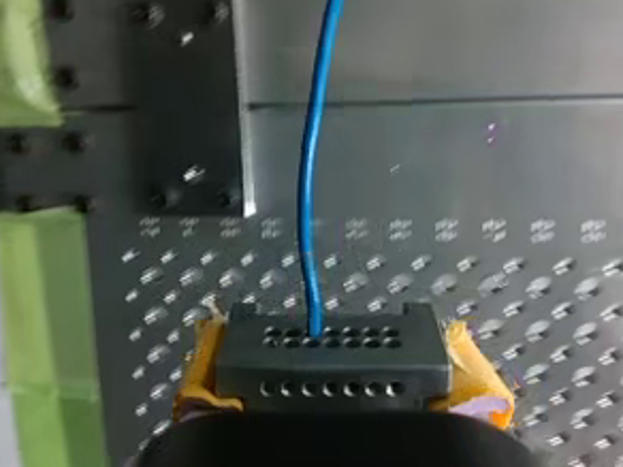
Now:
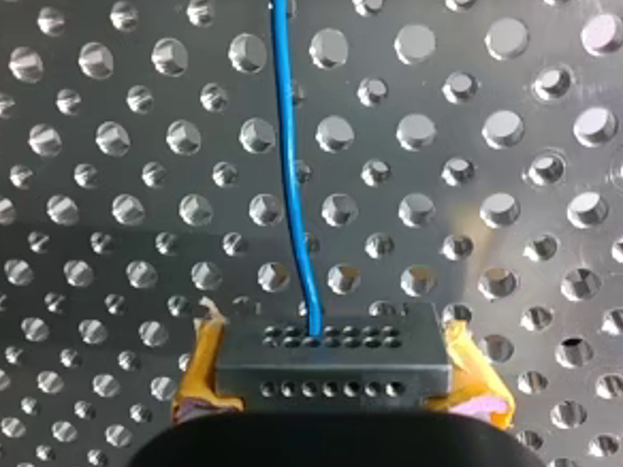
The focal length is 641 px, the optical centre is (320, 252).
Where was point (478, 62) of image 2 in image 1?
[567, 386]
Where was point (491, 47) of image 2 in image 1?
[574, 379]
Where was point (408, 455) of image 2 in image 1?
on the gripper
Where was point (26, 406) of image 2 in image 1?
out of view
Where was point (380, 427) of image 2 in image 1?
on the gripper
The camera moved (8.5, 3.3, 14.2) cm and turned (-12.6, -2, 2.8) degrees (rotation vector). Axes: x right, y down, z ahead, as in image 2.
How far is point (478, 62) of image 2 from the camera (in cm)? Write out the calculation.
Match in image 1: (567, 386)
Lens distortion: small
With the camera's turn undone = (567, 386) rotated by (12.6, 2, -2.8) degrees = (591, 231)
Shift in y = 231 - 62 = 169 px
Pixels from centre = 231 - 252 = -21 px
Depth = (focal length * move down - pixels from centre * move ahead) / shift = (641 * 3.3 - (-21) * 14.2) / 169 = (2115.3 - (-298.2)) / 169 = 2413.5 / 169 = 14.3 cm
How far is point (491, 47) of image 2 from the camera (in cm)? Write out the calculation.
Match in image 1: (574, 379)
Lens distortion: small
With the camera's turn undone = (574, 379) rotated by (12.6, 2, -2.8) degrees = (598, 224)
Shift in y = 224 - 47 = 177 px
Pixels from centre = 224 - 252 = -28 px
Depth = (focal length * move down - pixels from centre * move ahead) / shift = (641 * 3.3 - (-28) * 14.2) / 177 = (2115.3 - (-397.6)) / 177 = 2512.9 / 177 = 14.2 cm
